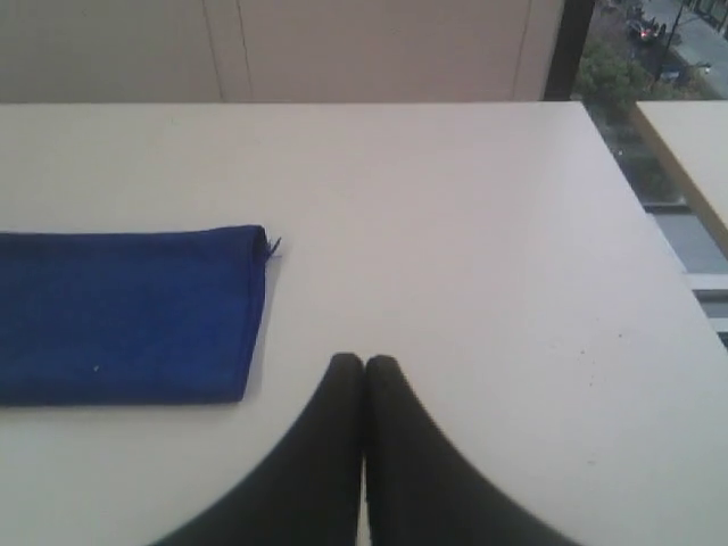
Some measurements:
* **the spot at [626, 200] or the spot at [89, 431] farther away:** the spot at [626, 200]
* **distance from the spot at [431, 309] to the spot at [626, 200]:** 26.6 cm
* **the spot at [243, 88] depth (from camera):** 80.8 cm
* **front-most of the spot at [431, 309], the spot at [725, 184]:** the spot at [431, 309]
